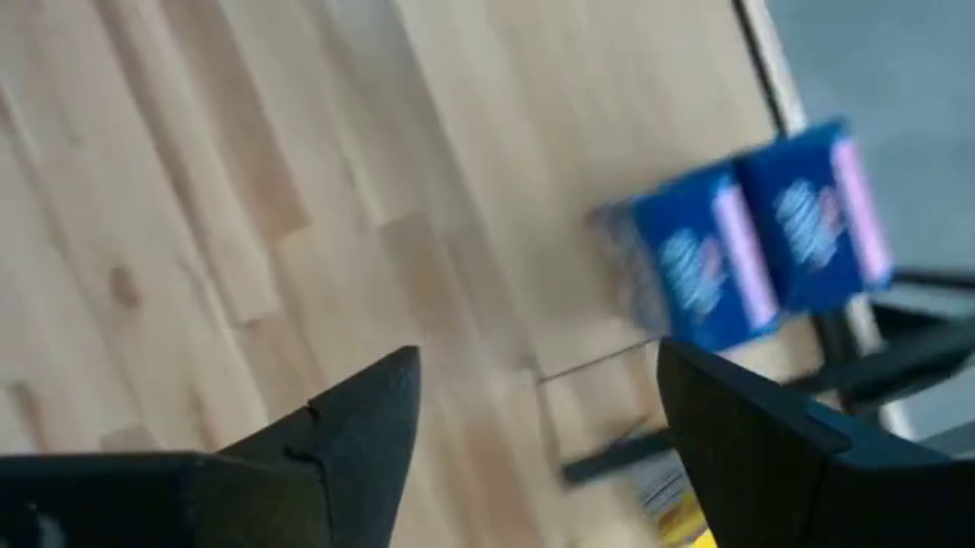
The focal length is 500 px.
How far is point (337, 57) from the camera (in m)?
0.355
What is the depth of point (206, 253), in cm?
36.7
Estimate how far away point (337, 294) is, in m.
0.368
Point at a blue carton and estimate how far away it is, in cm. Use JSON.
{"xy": [803, 180], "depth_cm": 19.0}
